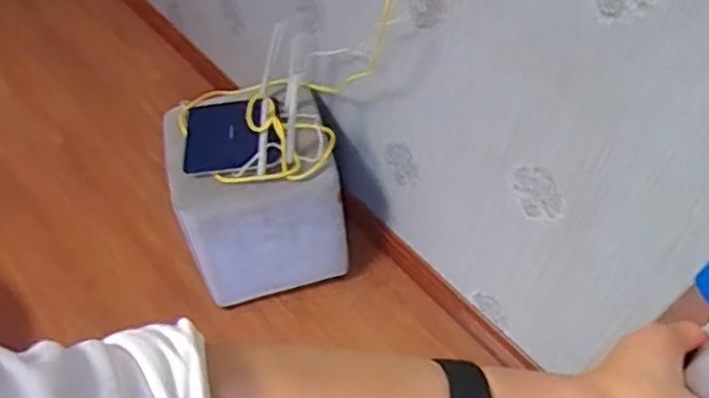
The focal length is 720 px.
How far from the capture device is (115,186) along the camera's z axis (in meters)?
1.816

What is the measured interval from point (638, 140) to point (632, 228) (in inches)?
5.10

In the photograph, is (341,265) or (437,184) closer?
(437,184)

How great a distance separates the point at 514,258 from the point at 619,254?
0.868ft

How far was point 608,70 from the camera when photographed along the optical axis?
2.874ft

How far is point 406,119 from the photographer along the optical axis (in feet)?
4.218

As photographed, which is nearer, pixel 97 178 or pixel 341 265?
pixel 341 265

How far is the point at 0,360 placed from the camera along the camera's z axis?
0.260 metres

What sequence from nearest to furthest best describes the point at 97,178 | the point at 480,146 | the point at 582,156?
the point at 582,156
the point at 480,146
the point at 97,178

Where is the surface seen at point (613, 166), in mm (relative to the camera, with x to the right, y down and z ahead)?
(336, -43, 937)

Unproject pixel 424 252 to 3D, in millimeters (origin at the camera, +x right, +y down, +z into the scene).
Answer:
(138, 106, 1428)

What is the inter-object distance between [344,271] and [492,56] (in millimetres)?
635

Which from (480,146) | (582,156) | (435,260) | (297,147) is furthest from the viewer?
(435,260)

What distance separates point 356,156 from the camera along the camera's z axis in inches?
57.56

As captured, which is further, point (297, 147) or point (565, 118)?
point (297, 147)

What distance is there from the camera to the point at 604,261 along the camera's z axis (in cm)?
104.1

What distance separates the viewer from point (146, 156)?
182.4cm

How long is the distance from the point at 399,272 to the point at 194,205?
18.97 inches

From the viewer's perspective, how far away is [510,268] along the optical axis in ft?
4.172

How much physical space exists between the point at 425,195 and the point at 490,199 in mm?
175

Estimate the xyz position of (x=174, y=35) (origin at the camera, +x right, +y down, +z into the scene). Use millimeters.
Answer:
(-450, -410, 1801)

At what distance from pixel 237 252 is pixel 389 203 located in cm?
32.2

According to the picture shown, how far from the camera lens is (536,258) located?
1.189 meters
